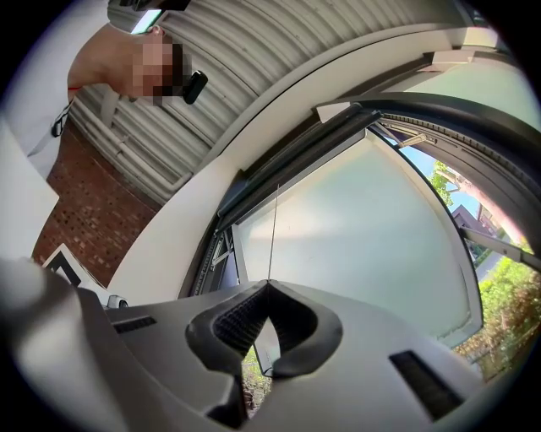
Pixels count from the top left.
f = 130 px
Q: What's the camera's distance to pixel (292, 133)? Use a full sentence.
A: Along the camera's viewing axis, pixel (292, 133) is 104.7 cm out.
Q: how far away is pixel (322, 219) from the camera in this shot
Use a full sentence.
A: From the viewpoint of this photo, pixel (322, 219) is 45.2 cm away.
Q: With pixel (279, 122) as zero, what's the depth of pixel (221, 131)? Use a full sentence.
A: Pixel (221, 131) is farther from the camera than pixel (279, 122) by 30.5 cm.
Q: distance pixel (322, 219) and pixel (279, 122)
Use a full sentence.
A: The actual distance between pixel (322, 219) and pixel (279, 122) is close to 100.7 cm.
